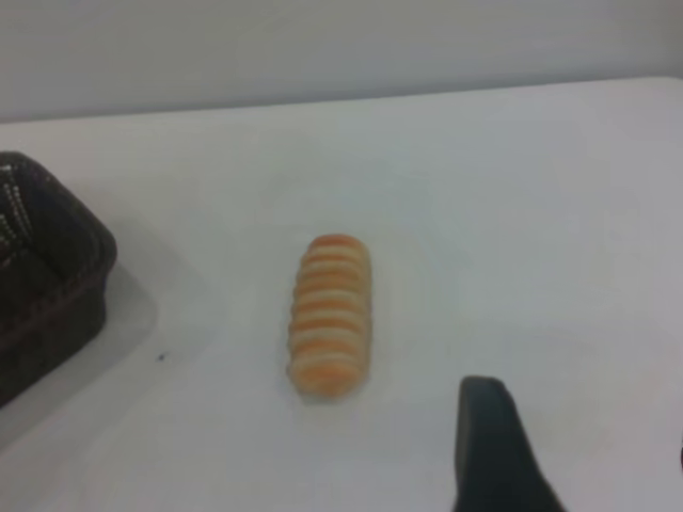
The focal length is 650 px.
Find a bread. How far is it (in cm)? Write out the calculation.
Position in the image: (331, 328)
Endpoints: (291, 313), (369, 318)
Apparent size = √((369 − 291)² + (318 − 313)²) = 78 px
True size ≈ 6.1 cm
Distance = focal length × true size ÷ apparent size = 650 × 6.1 ÷ 78 = 50.8 cm
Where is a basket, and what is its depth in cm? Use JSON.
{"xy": [58, 251], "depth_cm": 55.7}
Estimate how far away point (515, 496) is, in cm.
8.6
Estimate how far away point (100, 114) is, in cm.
78.4
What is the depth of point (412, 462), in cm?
45.5
